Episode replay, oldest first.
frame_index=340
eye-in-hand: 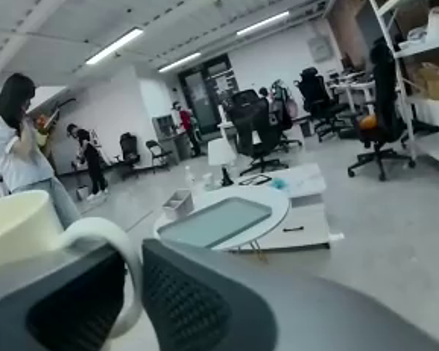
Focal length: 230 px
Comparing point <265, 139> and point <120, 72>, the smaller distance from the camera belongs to point <265, 139>.
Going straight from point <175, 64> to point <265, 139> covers 3.69 metres.
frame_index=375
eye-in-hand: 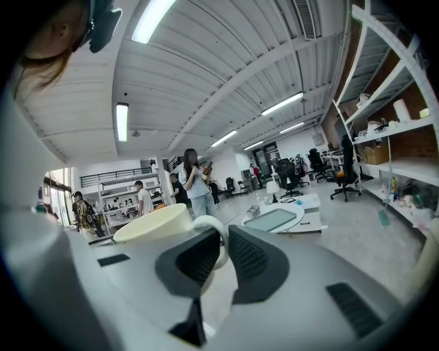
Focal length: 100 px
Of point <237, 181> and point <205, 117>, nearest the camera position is point <205, 117>.
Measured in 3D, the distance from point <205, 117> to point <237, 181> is 3.79 metres.
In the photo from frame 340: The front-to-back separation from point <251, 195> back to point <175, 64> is 4.36 metres.
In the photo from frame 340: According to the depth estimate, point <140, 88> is 4.90 metres from the camera.
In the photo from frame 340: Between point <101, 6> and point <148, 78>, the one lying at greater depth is point <148, 78>.
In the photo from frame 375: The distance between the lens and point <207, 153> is 5.53 metres.
